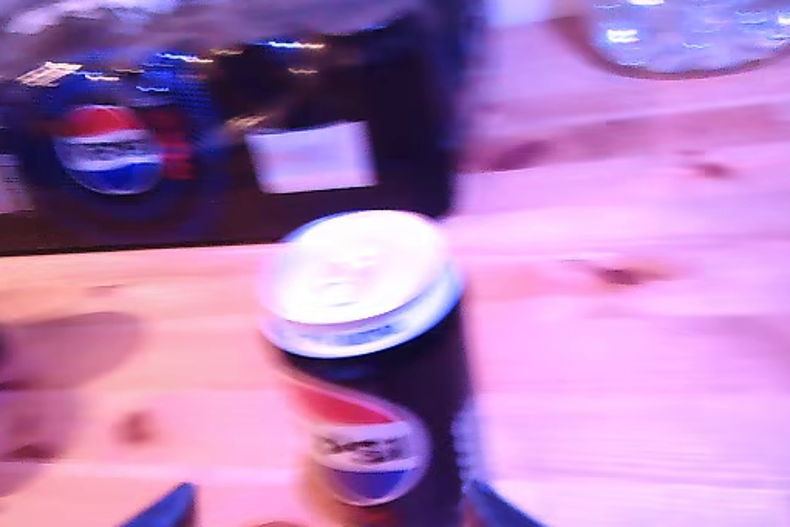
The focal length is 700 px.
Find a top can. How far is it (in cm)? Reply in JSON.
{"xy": [359, 283], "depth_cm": 20.3}
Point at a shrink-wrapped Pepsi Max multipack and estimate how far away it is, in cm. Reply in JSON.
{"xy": [207, 113], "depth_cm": 39.5}
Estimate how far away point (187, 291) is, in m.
0.429
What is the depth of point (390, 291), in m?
0.197
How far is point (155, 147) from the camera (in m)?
0.419
